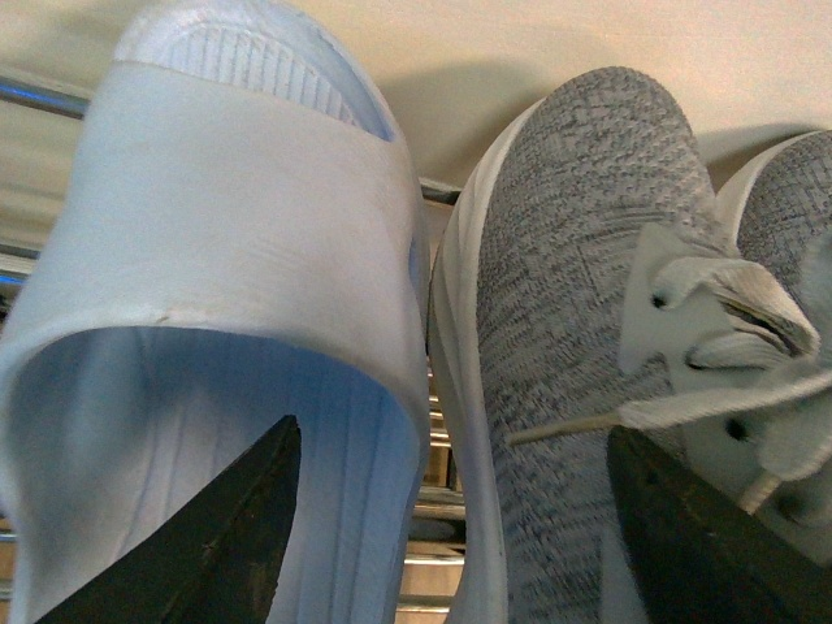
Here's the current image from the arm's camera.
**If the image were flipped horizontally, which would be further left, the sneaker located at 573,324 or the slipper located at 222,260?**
The sneaker

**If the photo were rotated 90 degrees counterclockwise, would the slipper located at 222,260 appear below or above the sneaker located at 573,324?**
Below

